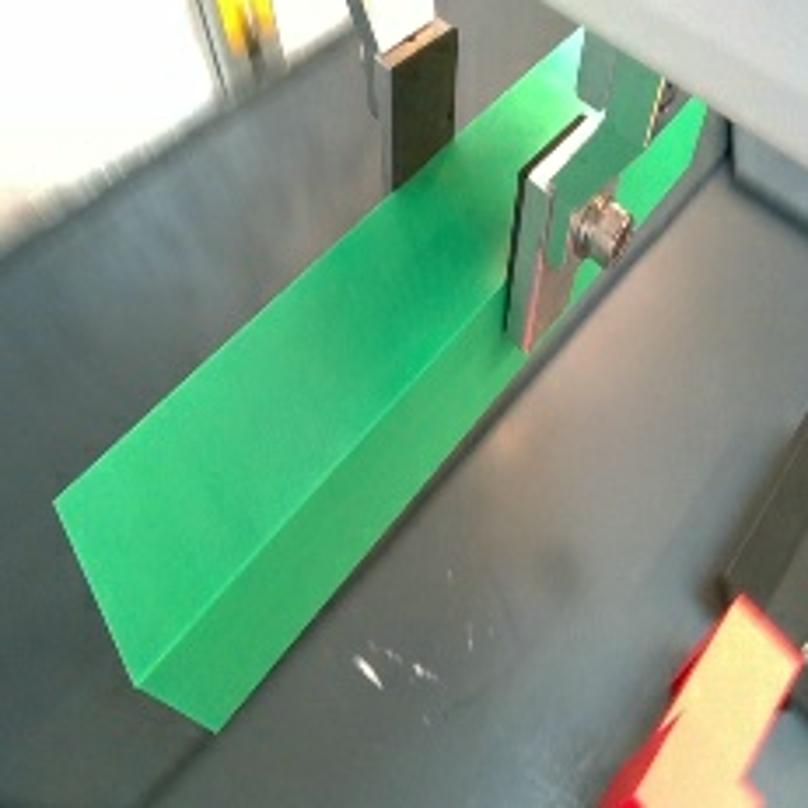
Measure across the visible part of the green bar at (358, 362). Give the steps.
Real span ≈ 6.1 cm
Opposite edges: (281, 294), (454, 446)
Span in the image = sqrt((454 - 281)^2 + (446 - 294)^2) = 230 px
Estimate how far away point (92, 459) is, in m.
0.26
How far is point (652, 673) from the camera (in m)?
0.30
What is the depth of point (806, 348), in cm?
39.5
